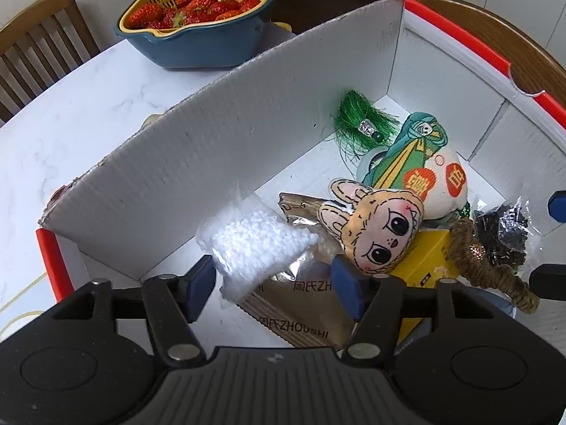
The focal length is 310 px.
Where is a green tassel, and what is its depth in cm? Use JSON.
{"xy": [356, 109], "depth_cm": 22.0}
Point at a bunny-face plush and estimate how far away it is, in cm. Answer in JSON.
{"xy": [379, 222], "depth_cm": 15.5}
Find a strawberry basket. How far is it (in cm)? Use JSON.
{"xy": [231, 41], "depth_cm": 26.4}
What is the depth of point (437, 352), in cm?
5.4
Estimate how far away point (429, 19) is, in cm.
17.5
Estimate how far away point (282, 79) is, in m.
0.176
